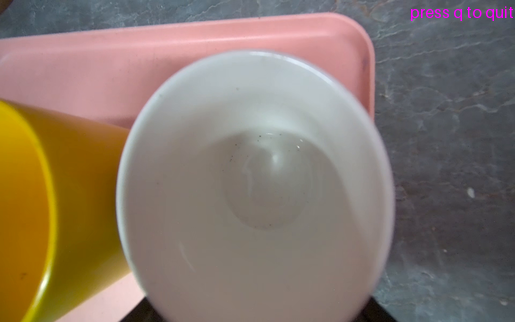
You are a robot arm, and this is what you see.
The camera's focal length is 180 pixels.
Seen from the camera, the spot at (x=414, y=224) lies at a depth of 12.5 cm.
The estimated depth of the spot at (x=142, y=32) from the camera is 16.1 cm.
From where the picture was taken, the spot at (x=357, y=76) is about 13.2 cm away.
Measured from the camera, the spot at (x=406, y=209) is 12.6 cm away.
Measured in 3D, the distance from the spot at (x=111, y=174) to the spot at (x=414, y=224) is 17.8 cm.
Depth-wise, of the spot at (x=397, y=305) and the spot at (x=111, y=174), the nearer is the spot at (x=111, y=174).
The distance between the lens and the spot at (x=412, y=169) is 12.7 cm.
